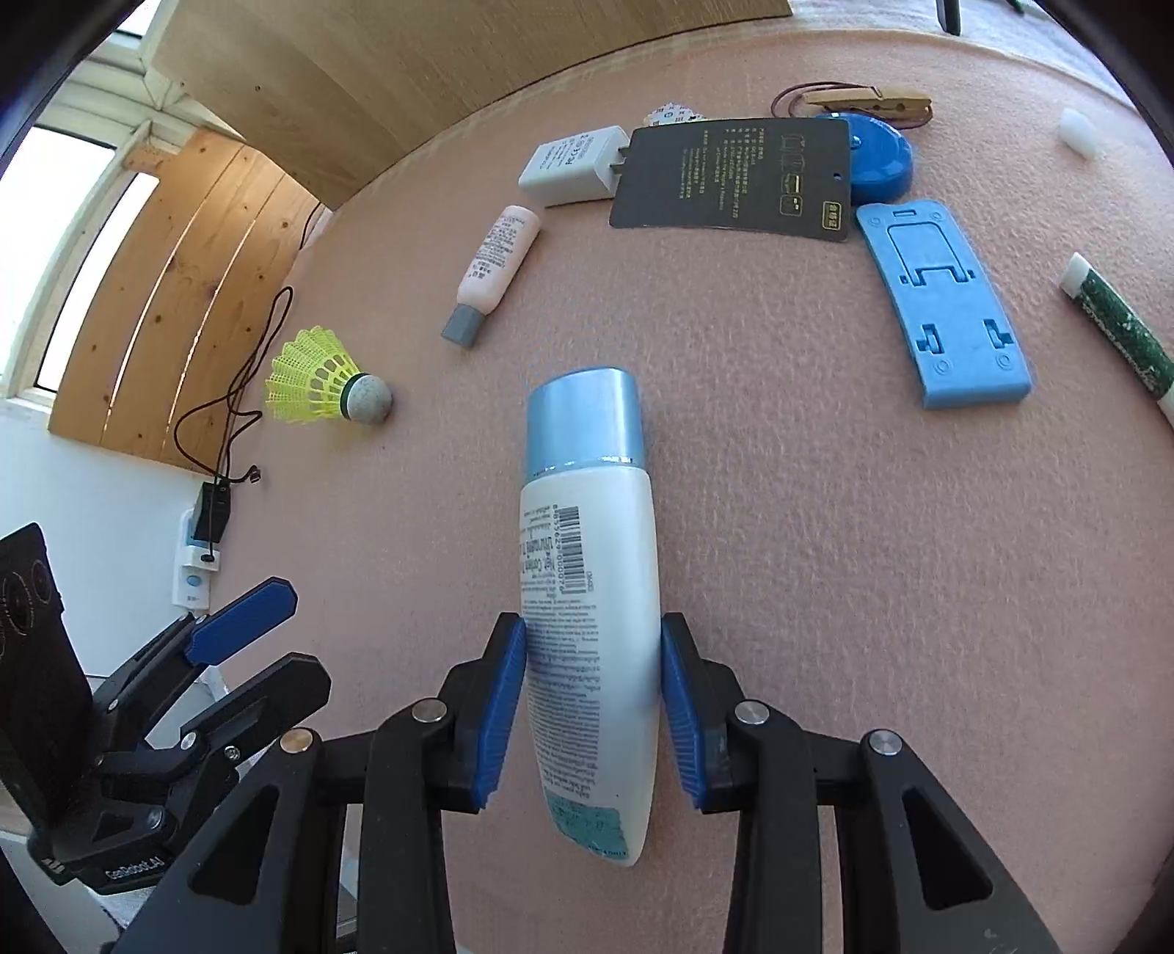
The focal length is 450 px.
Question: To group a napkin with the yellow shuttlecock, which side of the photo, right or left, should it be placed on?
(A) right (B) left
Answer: B

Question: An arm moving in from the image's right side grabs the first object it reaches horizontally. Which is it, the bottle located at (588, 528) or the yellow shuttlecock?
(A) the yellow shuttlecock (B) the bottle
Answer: B

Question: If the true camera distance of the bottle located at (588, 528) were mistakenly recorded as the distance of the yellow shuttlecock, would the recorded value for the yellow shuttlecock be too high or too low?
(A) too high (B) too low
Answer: B

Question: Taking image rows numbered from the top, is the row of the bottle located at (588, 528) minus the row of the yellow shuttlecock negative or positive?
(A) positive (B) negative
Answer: A

